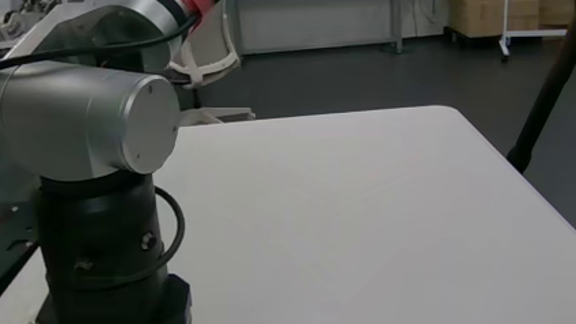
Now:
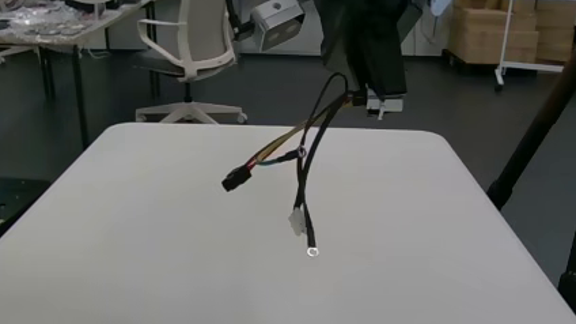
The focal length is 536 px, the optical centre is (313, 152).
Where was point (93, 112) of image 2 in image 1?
hidden
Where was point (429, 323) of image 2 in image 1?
[464, 290]
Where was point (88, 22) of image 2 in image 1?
hidden
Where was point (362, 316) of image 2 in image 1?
[396, 291]
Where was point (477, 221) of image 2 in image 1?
[499, 187]
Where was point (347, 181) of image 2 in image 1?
[364, 164]
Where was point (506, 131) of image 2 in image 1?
[517, 100]
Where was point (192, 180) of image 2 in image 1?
[211, 180]
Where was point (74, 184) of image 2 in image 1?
hidden
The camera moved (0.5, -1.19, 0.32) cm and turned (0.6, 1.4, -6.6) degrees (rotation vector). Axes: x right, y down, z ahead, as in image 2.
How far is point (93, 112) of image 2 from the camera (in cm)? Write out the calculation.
Match in image 1: hidden, so can't triangulate
Estimated depth ≈ 346.4 cm
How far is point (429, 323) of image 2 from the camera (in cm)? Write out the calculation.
Match in image 1: (464, 290)
Lens distortion: small
Corrected for the turn = (464, 290) rotated by (-0.6, -1.4, 6.6) degrees = (433, 311)
Parallax in y = 311 - 323 = -12 px
Pixels from centre = 311 - 152 = 159 px
Depth = (focal length * move down - pixels from centre * move ahead) / parallax = (536 * (-1.19) - 159 * 0.32) / (-12) = (-637.84 - 50.88) / (-12) = -688.72 / (-12) = 57.4 cm
